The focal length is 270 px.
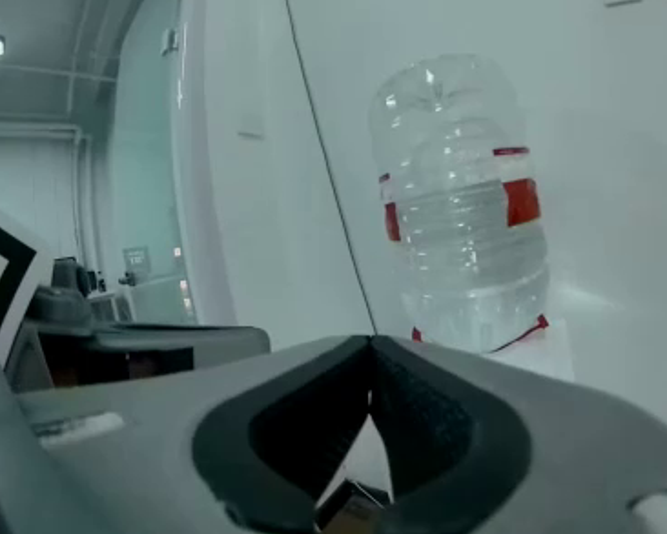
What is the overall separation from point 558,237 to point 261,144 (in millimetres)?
873

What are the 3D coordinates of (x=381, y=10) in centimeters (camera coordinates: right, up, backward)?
(10.9, 65.4, -50.2)

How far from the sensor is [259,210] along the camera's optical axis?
2.785 feet

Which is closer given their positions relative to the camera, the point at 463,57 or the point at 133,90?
the point at 463,57

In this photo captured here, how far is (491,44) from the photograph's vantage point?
0.391m

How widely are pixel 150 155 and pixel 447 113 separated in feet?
3.267

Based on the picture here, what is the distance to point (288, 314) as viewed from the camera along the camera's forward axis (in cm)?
92.3

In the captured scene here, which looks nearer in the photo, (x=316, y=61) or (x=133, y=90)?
(x=316, y=61)

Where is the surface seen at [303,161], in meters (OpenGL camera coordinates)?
(-0.096, 0.312, -0.782)

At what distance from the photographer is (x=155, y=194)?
849 millimetres

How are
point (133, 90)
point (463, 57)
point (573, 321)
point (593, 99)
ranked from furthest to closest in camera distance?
point (133, 90)
point (573, 321)
point (593, 99)
point (463, 57)

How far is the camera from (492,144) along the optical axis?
0.291 meters

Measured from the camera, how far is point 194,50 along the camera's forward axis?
2.137 ft

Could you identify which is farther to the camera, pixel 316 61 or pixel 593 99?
pixel 316 61

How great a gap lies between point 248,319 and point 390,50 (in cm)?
84.4

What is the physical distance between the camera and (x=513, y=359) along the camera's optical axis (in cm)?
38.1

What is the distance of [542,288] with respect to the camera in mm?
339

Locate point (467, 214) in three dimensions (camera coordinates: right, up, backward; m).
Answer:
(0.170, 0.062, -0.318)

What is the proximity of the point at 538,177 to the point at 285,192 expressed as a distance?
2.329 ft

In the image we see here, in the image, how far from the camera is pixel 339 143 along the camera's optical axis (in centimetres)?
68.7

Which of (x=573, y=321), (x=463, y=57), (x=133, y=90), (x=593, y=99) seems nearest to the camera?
(x=463, y=57)

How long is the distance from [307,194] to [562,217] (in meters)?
0.662

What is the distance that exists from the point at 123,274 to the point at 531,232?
5.854 ft
